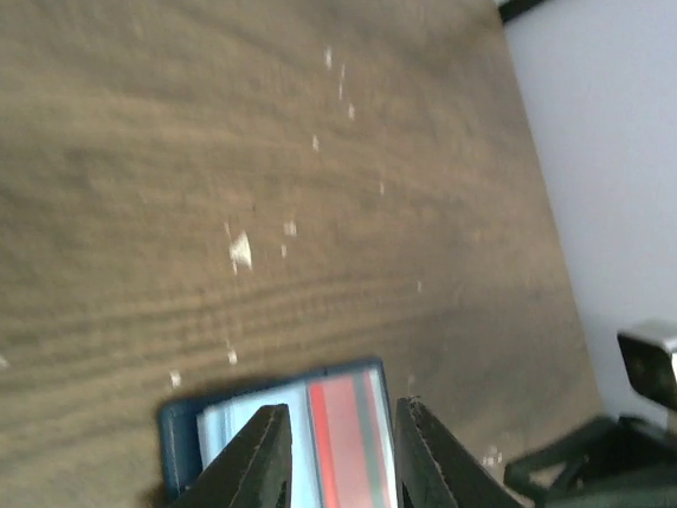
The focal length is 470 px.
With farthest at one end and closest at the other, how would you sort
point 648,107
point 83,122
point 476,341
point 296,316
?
point 648,107 > point 476,341 > point 296,316 > point 83,122

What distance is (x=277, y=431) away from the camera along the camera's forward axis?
8.2 centimetres

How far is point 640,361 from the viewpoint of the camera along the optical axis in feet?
0.850

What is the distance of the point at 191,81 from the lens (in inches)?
10.30

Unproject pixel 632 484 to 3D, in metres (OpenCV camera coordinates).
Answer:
(0.140, 0.110, 0.216)

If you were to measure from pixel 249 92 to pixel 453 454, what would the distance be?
27.1 cm

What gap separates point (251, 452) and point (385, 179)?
13.13 inches

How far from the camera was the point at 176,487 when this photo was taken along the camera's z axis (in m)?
0.194

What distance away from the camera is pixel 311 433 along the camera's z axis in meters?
0.246

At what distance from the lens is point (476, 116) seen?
58.3 cm

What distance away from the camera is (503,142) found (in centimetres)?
63.2

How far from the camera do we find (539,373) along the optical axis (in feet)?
1.737

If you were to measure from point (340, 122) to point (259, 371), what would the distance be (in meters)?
0.203

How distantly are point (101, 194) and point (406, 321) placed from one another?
23.4 cm

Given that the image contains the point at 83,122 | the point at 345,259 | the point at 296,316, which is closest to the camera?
the point at 83,122

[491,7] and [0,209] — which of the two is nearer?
[0,209]

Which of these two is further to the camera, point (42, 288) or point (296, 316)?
point (296, 316)

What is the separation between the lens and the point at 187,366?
0.217 m

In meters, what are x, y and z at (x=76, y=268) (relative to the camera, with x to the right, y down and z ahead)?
(-0.109, 0.006, 0.192)

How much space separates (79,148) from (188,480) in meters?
0.153

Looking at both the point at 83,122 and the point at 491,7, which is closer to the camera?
the point at 83,122

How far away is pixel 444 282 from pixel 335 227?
142 mm

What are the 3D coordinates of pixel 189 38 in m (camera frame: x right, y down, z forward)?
(-0.086, -0.124, 0.269)
